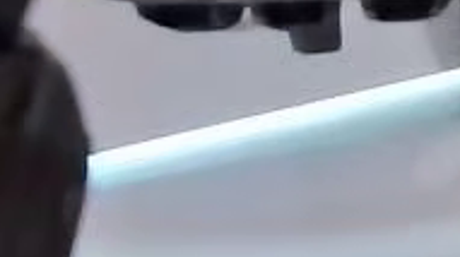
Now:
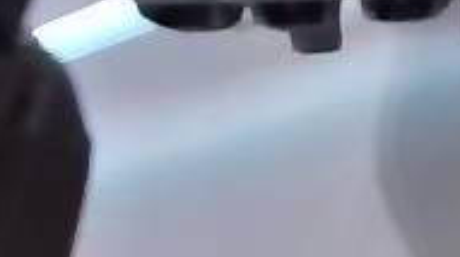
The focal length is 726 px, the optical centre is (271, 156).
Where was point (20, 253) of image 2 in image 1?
on the gripper
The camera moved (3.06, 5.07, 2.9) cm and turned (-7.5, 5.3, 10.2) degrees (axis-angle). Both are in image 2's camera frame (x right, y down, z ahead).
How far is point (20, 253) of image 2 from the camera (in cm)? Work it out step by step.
Match in image 1: it moves with the camera, so can't triangulate
Depth by eye ≈ 6.1 cm
